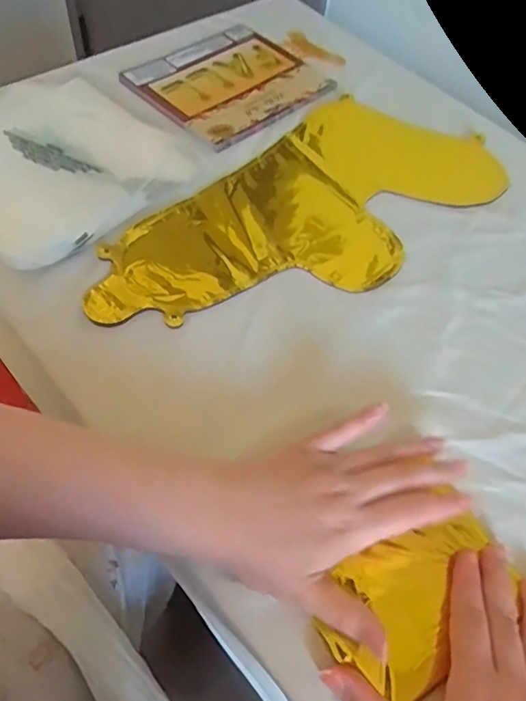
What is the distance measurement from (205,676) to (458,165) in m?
0.657

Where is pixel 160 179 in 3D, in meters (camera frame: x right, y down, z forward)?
(-0.099, -0.166, 0.524)

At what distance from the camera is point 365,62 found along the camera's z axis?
0.685 m

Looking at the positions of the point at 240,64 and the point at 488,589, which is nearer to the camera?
the point at 488,589

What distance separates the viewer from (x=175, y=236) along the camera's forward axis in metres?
0.482

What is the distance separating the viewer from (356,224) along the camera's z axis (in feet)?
1.735

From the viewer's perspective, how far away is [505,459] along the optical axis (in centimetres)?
39.7

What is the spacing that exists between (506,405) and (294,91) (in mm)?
434

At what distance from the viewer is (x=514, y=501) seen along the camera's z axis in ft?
1.241

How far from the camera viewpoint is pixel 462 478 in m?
0.362

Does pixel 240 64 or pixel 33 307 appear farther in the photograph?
pixel 240 64

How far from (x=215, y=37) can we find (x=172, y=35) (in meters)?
0.054

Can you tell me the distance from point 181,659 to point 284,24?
84.6 cm

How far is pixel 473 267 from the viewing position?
50.4cm

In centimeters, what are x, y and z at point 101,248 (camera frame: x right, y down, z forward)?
(-14.0, -8.9, 46.9)

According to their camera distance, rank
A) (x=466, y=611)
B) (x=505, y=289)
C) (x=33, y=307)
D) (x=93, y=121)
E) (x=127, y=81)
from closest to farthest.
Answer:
(x=466, y=611) → (x=33, y=307) → (x=505, y=289) → (x=93, y=121) → (x=127, y=81)

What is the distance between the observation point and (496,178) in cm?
56.0

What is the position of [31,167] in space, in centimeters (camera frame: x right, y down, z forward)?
(-22.4, -17.6, 52.1)

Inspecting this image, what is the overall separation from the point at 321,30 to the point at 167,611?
832 millimetres

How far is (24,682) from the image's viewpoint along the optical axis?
0.472 meters

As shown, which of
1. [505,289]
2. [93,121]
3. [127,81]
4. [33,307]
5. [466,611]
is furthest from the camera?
[127,81]

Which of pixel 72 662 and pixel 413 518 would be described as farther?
pixel 72 662

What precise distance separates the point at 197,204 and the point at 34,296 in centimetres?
17.5
